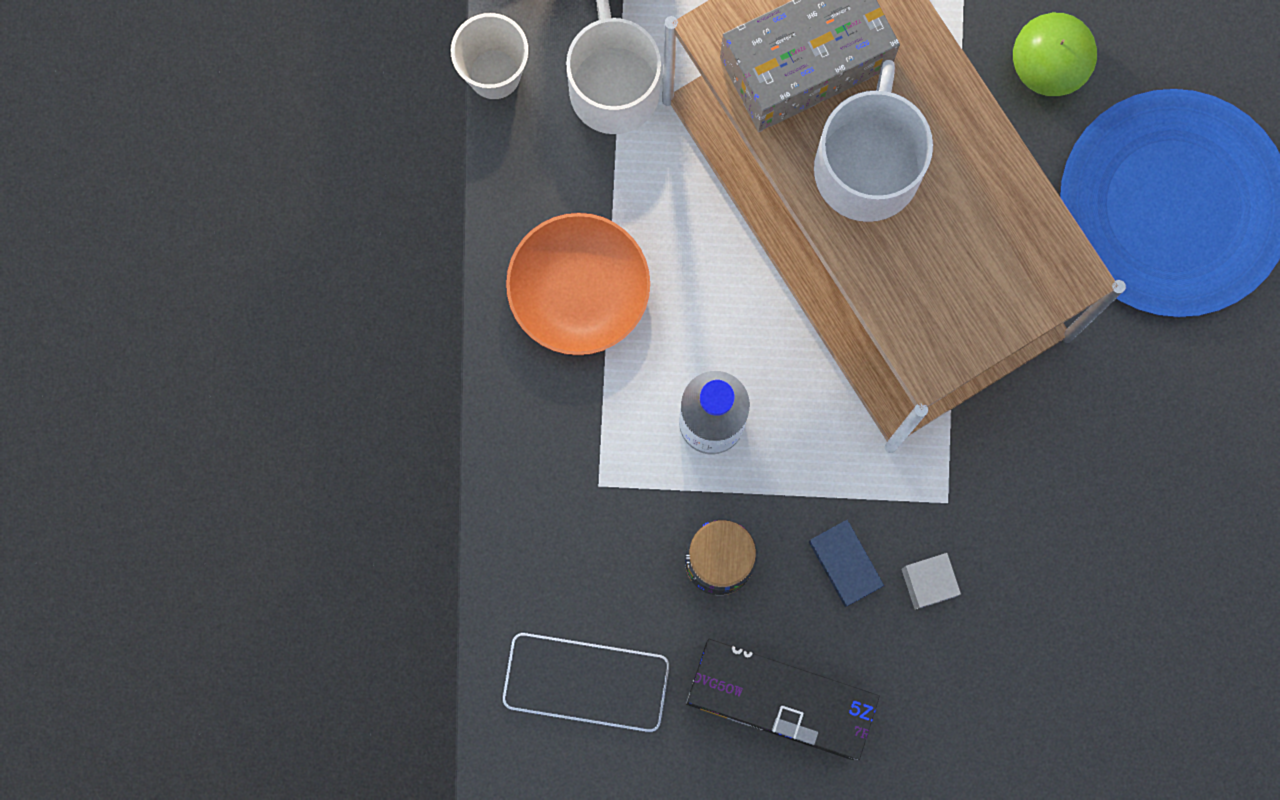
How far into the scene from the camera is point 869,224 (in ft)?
6.839

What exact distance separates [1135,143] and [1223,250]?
0.131 metres

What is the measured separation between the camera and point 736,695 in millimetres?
2192

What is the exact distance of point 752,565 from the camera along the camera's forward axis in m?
2.202

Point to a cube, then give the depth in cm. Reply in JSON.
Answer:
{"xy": [931, 581], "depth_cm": 225.6}

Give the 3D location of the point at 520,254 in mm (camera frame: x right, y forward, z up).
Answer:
(-112, 2313, 136)

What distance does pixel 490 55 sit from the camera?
2.363m

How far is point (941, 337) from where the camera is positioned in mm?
2071

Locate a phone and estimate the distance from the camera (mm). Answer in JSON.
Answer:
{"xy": [586, 682], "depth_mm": 2274}

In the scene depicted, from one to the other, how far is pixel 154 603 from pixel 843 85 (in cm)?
126.0

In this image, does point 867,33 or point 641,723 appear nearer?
point 867,33

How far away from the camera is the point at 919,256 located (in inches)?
81.92

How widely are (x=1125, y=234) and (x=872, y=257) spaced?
371mm

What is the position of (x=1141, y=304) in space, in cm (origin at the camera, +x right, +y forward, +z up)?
(47.0, 231.5, 8.9)

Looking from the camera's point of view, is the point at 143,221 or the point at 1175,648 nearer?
the point at 1175,648

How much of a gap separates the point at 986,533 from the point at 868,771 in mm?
247

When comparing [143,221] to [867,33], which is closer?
[867,33]

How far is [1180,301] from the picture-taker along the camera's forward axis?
2.319 meters

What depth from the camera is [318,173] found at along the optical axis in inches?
119.20
